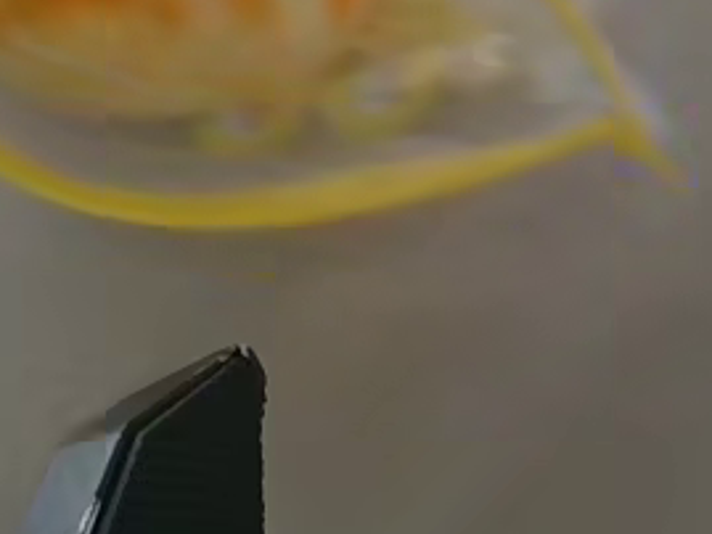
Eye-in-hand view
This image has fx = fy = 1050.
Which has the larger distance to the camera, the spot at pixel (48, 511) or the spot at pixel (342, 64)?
The spot at pixel (342, 64)
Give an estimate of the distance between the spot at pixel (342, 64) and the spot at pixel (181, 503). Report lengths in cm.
10.0 centimeters
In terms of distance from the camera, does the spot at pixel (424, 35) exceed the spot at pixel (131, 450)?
Yes
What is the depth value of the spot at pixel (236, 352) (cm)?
10.6 centimeters
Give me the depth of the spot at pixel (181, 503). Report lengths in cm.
8.5 centimeters
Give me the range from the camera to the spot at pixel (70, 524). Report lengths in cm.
7.4 centimeters
